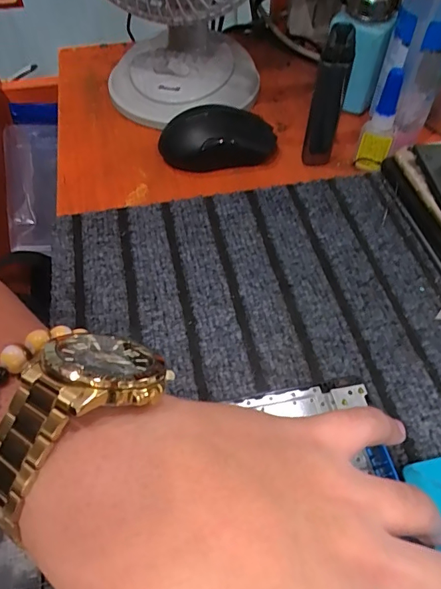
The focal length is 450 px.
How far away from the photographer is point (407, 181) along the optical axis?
0.36 metres

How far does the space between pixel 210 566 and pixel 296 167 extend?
1.175ft

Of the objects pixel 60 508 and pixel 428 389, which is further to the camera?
pixel 428 389

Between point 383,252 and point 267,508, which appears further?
point 383,252

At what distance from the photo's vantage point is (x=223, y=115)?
0.40 m

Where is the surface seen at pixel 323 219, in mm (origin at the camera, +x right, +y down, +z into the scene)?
(83, -60, 365)

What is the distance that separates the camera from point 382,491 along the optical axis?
0.17 m

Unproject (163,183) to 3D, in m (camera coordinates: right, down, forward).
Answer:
(-0.052, -0.100, 0.410)

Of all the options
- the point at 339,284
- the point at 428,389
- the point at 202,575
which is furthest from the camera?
the point at 339,284

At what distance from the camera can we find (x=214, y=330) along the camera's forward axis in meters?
0.30

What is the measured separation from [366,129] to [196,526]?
0.36 m

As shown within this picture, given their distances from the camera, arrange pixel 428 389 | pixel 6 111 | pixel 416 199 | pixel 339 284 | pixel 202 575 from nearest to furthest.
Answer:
pixel 202 575 → pixel 428 389 → pixel 339 284 → pixel 416 199 → pixel 6 111

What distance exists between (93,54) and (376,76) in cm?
39.2

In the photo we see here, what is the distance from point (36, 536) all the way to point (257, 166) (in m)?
0.35

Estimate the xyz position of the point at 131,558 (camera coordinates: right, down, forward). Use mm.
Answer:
(-24, 71, 122)

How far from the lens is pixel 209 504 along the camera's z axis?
0.13 metres

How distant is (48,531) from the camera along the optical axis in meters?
0.12

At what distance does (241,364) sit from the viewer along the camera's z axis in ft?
0.93

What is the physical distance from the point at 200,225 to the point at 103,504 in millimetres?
261

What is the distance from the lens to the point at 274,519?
0.14 m

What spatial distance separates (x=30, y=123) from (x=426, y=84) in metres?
0.49

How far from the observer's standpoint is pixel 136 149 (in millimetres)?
425

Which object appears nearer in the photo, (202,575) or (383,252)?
(202,575)
